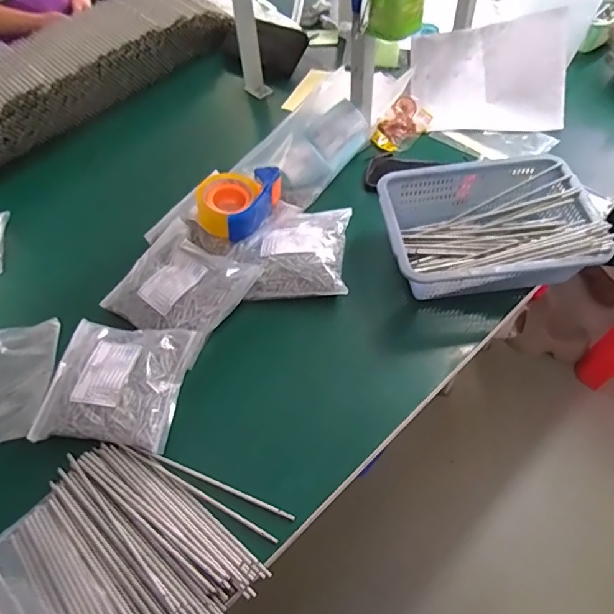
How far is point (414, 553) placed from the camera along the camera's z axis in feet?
3.981

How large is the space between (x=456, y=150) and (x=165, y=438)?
2.410 ft

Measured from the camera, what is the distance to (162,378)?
0.693 metres

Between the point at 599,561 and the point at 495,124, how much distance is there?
3.425ft

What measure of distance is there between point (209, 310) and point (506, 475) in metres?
0.928

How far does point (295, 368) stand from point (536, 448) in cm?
86.8

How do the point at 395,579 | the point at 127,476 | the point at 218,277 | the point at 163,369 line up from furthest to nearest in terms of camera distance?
1. the point at 395,579
2. the point at 218,277
3. the point at 163,369
4. the point at 127,476

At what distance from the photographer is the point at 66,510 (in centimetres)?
60.3

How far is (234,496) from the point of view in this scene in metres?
0.615

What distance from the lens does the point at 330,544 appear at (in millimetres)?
1260

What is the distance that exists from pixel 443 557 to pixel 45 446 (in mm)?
959

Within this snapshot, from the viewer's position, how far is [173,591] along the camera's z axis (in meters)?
0.540

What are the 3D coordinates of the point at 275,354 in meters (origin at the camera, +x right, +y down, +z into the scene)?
(-0.047, 0.072, 0.748)

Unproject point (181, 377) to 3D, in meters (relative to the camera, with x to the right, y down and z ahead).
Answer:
(-0.179, 0.103, 0.712)

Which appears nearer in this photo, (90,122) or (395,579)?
(90,122)

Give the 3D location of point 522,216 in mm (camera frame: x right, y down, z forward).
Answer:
(342, -143, 780)

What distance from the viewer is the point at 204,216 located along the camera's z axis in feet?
2.694

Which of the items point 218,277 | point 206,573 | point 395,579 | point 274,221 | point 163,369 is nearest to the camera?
point 206,573

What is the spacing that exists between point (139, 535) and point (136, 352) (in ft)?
0.799

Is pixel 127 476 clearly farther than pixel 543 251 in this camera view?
No

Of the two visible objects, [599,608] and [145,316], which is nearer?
[145,316]

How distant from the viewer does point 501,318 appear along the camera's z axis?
0.728 meters

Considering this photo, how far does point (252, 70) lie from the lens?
107.3 cm
